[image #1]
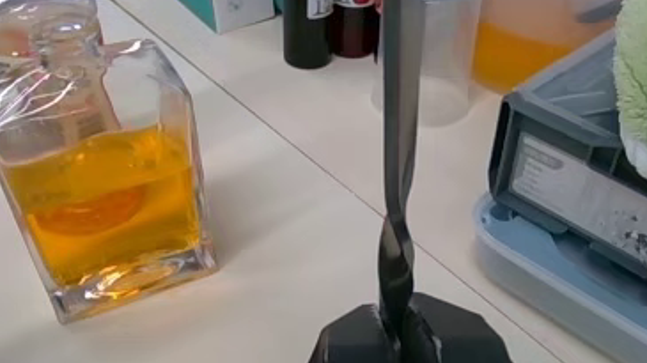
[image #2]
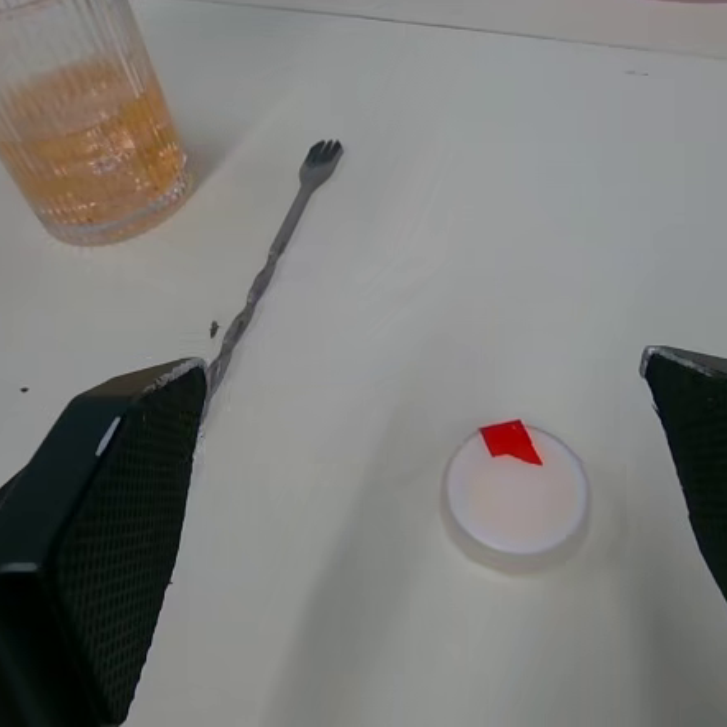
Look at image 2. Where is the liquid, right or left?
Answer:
Left
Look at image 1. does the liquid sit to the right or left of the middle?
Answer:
Left
